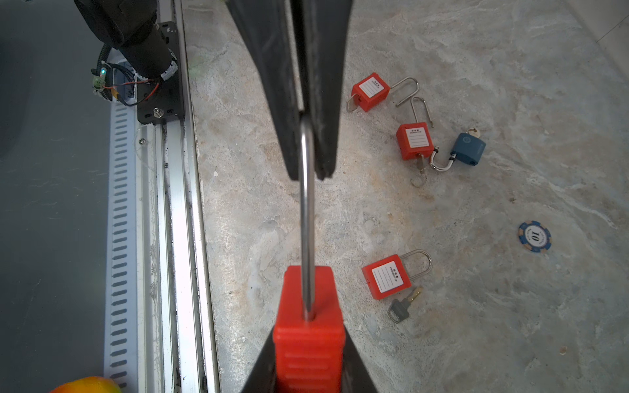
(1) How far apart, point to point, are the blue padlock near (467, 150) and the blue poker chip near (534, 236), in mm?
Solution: 136mm
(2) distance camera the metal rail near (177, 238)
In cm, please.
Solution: 30.7cm
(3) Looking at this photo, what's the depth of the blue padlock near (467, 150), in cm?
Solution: 31.8cm
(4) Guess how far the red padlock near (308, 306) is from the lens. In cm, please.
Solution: 6.8cm
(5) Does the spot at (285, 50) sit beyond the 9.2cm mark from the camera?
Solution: No
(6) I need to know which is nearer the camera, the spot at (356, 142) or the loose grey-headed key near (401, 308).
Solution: The loose grey-headed key near (401, 308)
